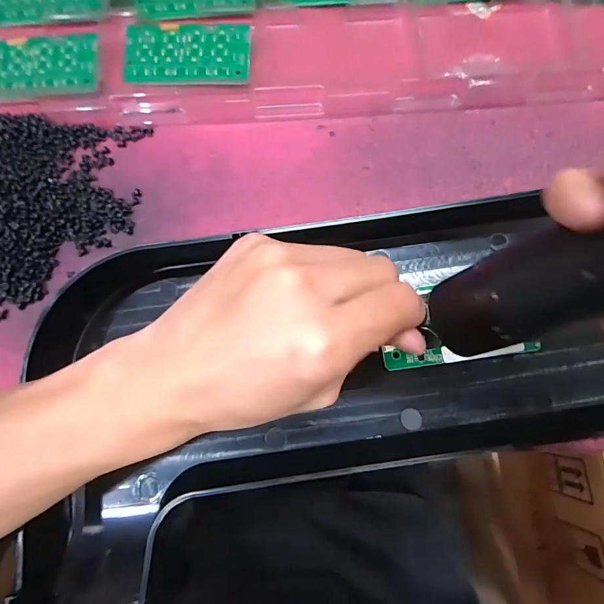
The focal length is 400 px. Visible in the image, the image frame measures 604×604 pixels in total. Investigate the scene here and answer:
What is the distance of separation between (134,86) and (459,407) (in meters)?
0.314

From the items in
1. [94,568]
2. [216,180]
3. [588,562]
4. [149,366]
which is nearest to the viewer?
[149,366]

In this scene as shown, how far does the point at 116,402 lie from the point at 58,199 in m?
0.183

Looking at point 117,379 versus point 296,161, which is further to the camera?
point 296,161

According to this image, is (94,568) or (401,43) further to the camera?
(401,43)

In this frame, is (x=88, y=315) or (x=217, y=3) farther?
(x=217, y=3)

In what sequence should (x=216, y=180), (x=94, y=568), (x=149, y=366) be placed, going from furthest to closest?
(x=216, y=180), (x=94, y=568), (x=149, y=366)

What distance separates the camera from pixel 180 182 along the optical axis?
284mm

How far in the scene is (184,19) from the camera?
0.303 m

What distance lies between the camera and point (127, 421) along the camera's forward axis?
160 mm

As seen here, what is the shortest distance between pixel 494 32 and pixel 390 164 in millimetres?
144

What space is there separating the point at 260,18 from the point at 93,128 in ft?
0.495

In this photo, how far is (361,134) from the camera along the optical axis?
28.9 cm

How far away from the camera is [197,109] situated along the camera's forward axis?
292mm

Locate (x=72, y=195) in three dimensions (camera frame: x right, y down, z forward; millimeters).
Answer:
(-158, -73, 276)

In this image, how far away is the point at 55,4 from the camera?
30.5 centimetres

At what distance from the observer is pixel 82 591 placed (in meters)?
0.215

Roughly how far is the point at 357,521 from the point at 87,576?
0.233 meters

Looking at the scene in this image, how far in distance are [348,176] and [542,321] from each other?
18.2cm

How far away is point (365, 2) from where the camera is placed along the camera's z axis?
1.015 feet

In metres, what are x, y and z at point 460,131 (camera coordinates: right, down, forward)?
(0.116, -0.125, 0.289)

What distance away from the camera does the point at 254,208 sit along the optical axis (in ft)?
0.912

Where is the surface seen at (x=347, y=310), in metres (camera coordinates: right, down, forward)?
(0.016, 0.003, 0.140)
